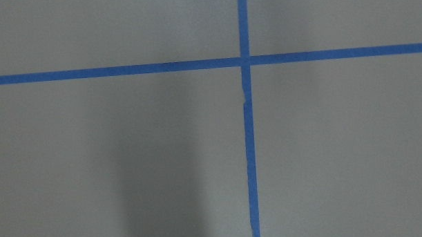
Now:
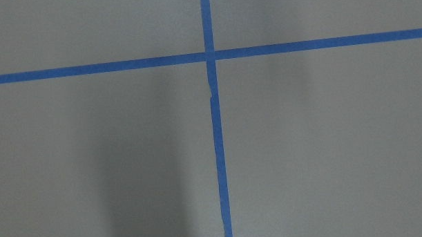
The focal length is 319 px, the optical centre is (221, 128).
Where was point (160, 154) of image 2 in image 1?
[191, 157]
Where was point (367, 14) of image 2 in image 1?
[406, 24]
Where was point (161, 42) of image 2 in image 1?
[196, 45]
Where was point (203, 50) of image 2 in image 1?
[238, 55]
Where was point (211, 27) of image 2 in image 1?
[247, 32]
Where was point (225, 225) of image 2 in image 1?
[253, 231]
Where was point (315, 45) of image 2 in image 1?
[351, 54]
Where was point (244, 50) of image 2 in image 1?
[279, 57]
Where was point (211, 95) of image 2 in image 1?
[245, 101]
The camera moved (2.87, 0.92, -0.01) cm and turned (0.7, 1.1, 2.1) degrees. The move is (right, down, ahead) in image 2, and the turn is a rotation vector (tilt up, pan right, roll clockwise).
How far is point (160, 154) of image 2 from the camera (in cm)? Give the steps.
Same point in image 1: (191, 157)
Lens distortion: small
Corrected for the turn = (191, 157) rotated by (-0.7, -1.1, -2.1) degrees = (186, 162)
Disparity in x = 186 − 160 = 26 px
Pixels from centre = 186 − 221 = -35 px
Depth = (focal length × move right − pixels from centre × move ahead) ÷ disparity = (319 × 2.87 − (-35) × (-0.01)) ÷ 26 = (915.53 − 0.35) ÷ 26 = 915.18 ÷ 26 = 35.2 cm
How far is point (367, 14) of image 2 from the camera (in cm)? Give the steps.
Same point in image 1: (406, 24)
Lens distortion: small
Corrected for the turn = (406, 24) rotated by (-0.7, -1.1, -2.1) degrees = (393, 23)
Disparity in x = 393 − 367 = 26 px
Pixels from centre = 393 − 221 = 172 px
Depth = (focal length × move right − pixels from centre × move ahead) ÷ disparity = (319 × 2.87 − 172 × (-0.01)) ÷ 26 = (915.53 − (-1.72)) ÷ 26 = 917.25 ÷ 26 = 35.3 cm
